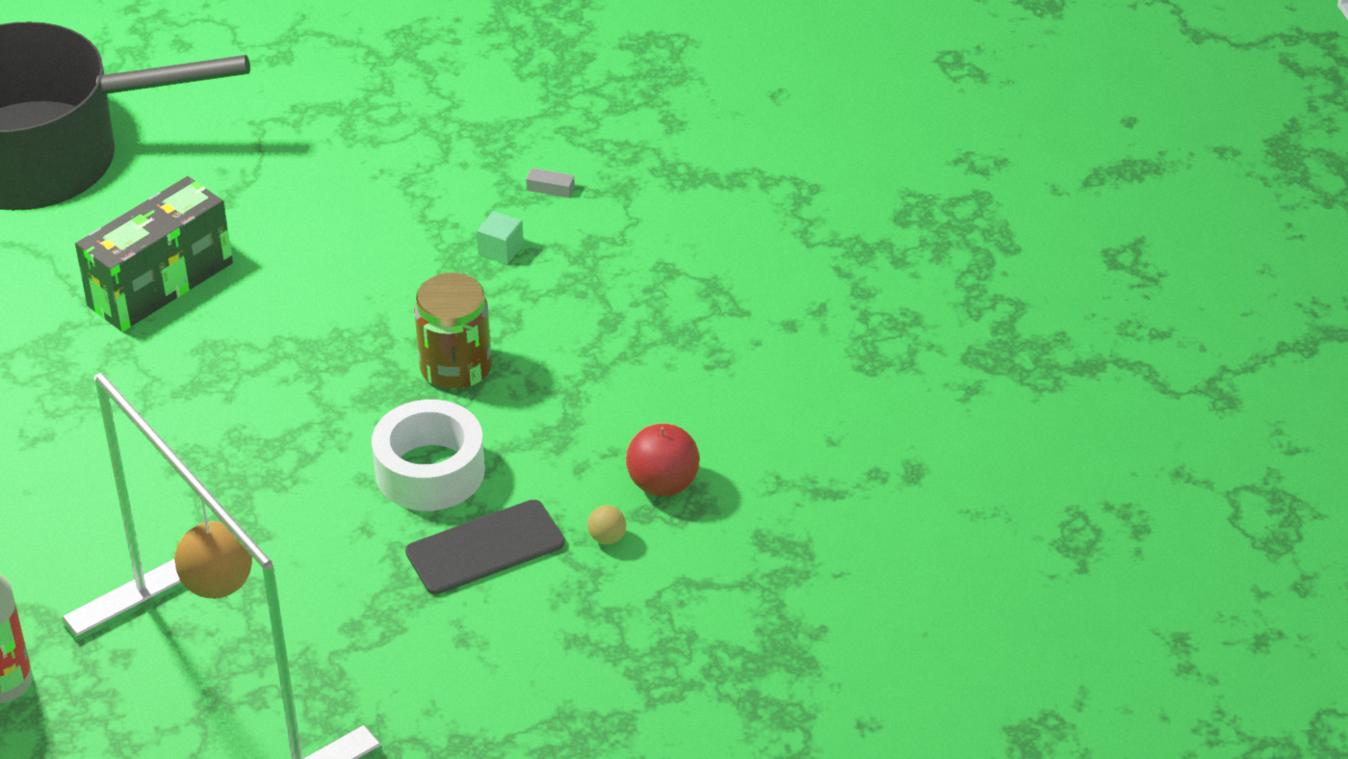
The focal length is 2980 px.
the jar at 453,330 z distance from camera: 3.06 m
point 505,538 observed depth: 2.95 m
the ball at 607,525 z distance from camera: 2.93 m
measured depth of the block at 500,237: 3.24 m
